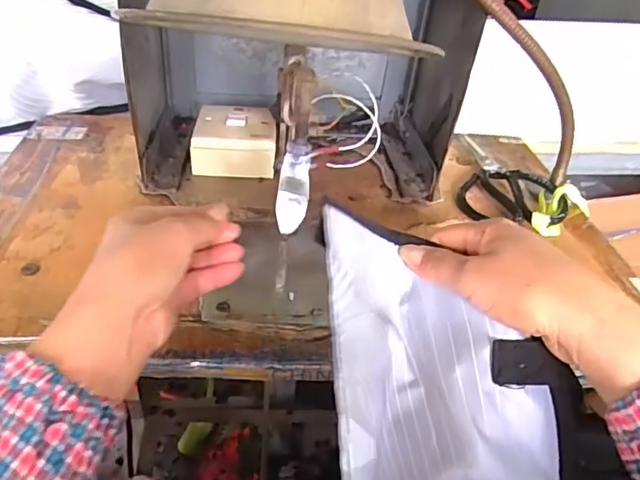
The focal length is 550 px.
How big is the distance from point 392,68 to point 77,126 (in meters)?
0.391

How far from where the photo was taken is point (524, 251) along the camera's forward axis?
1.033ft

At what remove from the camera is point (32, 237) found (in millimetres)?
472

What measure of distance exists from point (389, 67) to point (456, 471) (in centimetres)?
49.3

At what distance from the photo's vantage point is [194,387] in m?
1.260

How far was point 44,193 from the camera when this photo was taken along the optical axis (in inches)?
20.82

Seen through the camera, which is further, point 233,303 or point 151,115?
point 151,115

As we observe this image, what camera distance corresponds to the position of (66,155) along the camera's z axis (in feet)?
1.933

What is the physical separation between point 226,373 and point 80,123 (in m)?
0.439

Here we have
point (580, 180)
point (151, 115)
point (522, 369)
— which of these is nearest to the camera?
point (522, 369)

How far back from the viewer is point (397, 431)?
33.4cm

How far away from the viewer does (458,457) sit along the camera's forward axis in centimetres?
31.8

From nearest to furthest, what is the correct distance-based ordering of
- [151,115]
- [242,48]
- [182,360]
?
1. [182,360]
2. [151,115]
3. [242,48]

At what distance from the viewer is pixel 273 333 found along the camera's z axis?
39.9cm

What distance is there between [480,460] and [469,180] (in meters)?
0.350

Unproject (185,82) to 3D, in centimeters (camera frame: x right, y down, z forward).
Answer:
(-16.2, -19.0, 65.0)

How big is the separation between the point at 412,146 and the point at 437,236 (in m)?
0.301

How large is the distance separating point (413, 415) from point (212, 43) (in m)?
0.490

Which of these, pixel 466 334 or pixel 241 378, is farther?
pixel 241 378

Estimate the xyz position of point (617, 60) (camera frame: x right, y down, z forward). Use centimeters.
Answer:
(66.6, -40.2, 125.2)

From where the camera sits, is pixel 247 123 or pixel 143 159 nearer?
pixel 143 159

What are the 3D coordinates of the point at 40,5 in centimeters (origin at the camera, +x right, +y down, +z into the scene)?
(-31.0, -26.0, 59.2)

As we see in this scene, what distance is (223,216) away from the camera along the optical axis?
37.1 centimetres
